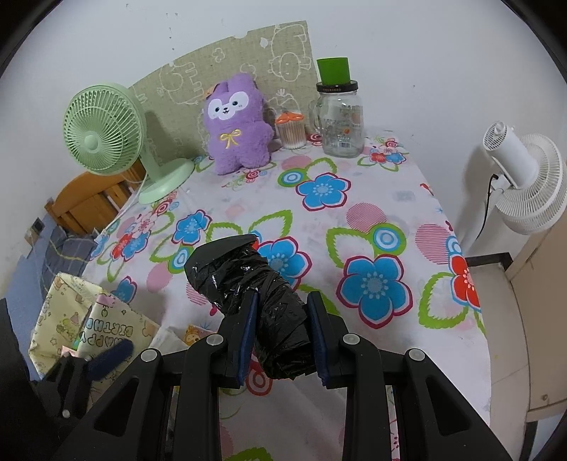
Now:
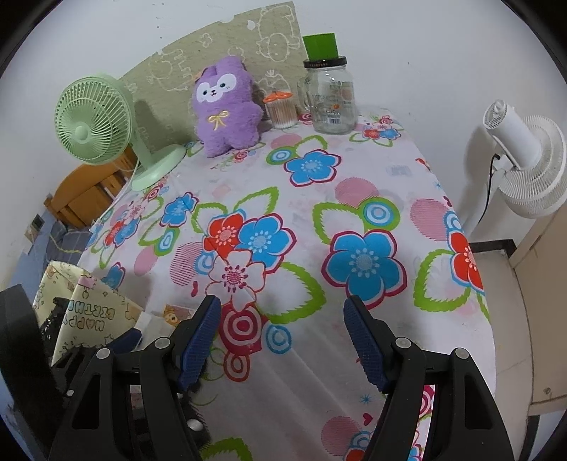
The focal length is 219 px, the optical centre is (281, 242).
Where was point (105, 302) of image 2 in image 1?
[124, 320]
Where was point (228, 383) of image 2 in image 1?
[250, 397]
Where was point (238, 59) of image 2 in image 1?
[250, 76]
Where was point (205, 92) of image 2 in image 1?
[217, 109]
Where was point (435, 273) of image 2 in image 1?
[437, 294]
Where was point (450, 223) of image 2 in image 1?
[451, 247]
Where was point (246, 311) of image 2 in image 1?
hidden
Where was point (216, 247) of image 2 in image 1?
hidden
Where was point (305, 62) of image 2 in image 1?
[318, 86]
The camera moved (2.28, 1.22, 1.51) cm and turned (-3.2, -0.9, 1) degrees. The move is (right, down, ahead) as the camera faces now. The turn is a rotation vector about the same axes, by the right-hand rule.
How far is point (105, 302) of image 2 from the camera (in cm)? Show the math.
Match in image 1: (124, 320)
Lens distortion: too large to triangulate
Estimated depth ≈ 16.9 cm
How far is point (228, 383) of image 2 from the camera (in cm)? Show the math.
Match in image 1: (250, 397)
Lens distortion: too large to triangulate
Estimated depth ≈ 15.7 cm
